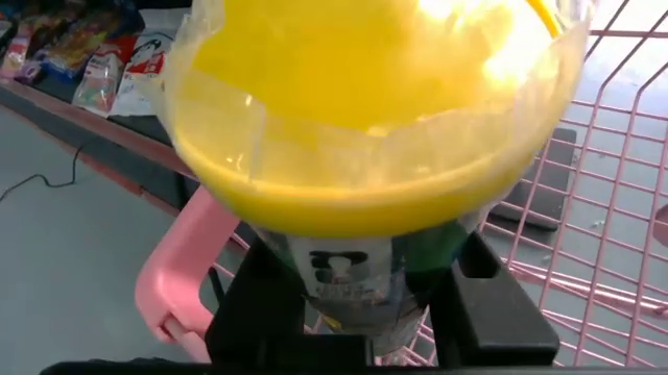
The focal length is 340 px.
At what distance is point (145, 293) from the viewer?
0.497 feet

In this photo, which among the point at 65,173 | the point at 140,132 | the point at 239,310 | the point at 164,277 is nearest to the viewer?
the point at 239,310

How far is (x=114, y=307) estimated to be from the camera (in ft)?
3.405

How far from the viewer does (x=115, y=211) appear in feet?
4.011

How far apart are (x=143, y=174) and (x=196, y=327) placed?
1.130 metres

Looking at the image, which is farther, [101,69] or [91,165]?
[91,165]

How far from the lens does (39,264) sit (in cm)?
123.9

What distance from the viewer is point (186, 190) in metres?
1.036

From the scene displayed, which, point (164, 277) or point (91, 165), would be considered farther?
point (91, 165)

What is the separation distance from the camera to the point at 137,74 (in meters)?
0.609

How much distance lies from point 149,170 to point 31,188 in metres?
0.757

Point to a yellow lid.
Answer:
[364, 94]

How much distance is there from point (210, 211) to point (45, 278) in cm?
142.5

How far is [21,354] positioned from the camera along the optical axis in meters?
1.068

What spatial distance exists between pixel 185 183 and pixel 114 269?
379mm

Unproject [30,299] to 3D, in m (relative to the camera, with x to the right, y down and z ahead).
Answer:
(-1.024, 0.379, 1.168)

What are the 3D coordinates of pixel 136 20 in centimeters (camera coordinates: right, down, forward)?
(-43.6, -37.4, 76.1)

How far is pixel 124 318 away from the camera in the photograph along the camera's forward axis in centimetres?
100.8
